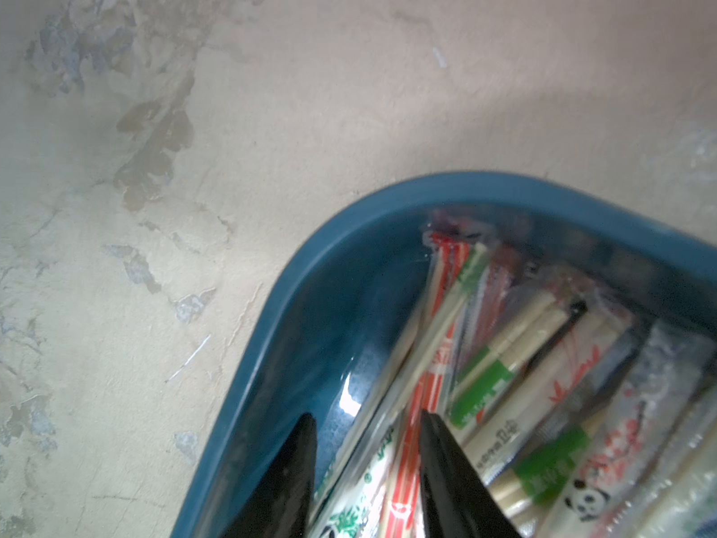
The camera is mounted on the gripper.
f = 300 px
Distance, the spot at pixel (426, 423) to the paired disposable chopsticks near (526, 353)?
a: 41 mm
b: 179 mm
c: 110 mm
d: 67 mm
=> a
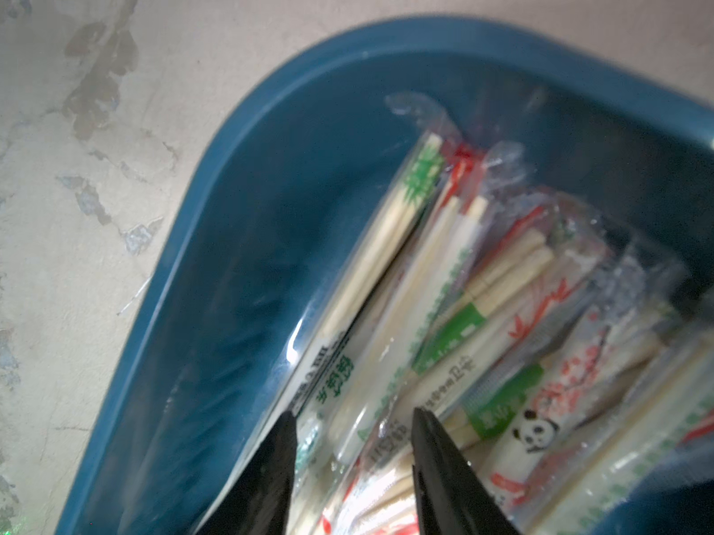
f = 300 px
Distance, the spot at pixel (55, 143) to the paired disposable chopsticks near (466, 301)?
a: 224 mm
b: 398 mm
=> a
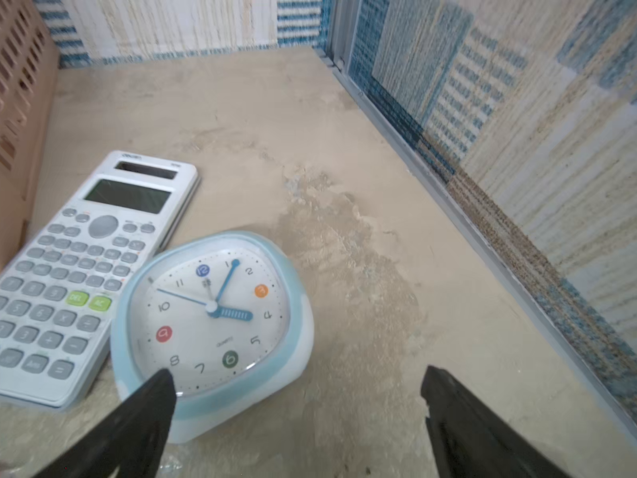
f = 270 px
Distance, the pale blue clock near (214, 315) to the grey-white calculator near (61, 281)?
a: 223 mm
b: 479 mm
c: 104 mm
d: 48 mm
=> c
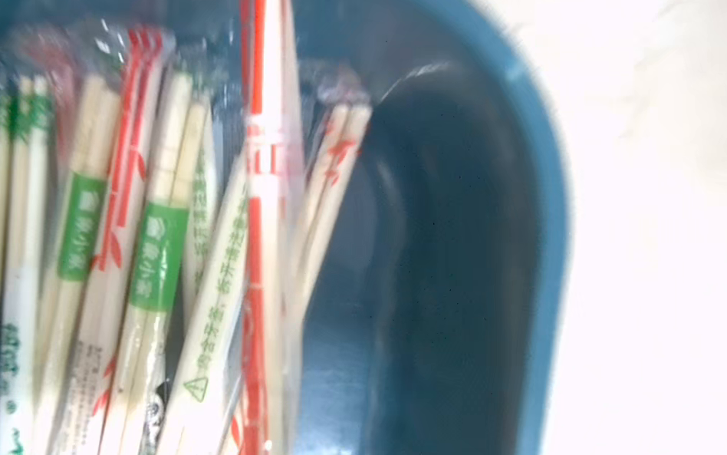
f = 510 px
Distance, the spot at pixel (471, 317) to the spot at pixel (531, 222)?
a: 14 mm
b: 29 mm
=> b
